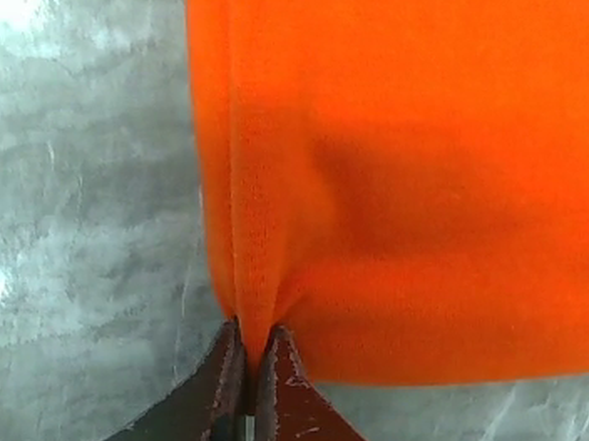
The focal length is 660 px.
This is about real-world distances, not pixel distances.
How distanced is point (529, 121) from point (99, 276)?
105mm

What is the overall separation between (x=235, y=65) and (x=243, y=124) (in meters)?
0.012

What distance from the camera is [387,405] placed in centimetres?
16.7

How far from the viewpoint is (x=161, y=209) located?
142mm

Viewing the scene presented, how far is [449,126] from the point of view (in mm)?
151

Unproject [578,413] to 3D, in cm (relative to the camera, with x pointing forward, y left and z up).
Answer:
(18.6, -8.2, -5.6)

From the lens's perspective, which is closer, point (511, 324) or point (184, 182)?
point (184, 182)

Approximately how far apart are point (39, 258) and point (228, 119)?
1.95 inches

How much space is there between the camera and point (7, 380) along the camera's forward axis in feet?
0.452

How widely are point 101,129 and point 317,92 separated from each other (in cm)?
4.6

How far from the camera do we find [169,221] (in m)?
0.143

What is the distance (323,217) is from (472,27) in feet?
0.179

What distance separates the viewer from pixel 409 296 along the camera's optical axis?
156mm

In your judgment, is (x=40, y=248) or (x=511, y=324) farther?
(x=511, y=324)

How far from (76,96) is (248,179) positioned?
39 mm

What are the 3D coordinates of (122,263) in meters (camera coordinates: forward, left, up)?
(0.141, 0.037, -0.009)

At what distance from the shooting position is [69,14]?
13.1 centimetres

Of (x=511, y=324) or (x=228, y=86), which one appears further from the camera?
(x=511, y=324)

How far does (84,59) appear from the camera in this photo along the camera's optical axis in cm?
13.3

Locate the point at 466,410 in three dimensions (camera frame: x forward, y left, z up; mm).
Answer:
(174, -46, -51)

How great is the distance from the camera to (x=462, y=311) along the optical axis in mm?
159
